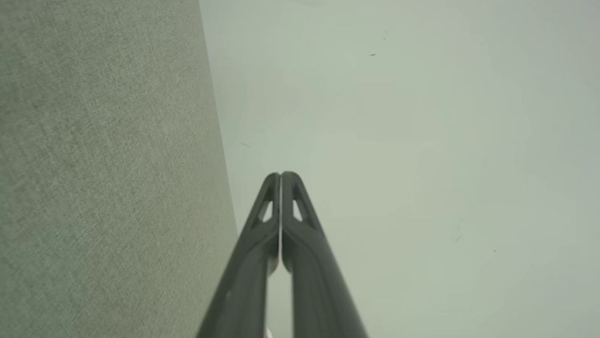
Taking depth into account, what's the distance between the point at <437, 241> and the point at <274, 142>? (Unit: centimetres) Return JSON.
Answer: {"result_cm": 43.6}
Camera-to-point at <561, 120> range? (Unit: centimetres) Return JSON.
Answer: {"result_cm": 59.1}
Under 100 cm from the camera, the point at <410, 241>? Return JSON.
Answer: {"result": true}
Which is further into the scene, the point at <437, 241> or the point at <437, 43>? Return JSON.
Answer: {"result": "point at <437, 241>"}
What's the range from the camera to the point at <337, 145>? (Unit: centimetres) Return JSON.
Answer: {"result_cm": 63.1}
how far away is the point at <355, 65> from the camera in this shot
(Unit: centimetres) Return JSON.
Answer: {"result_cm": 56.2}
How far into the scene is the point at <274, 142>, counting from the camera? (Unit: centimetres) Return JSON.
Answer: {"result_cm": 63.2}
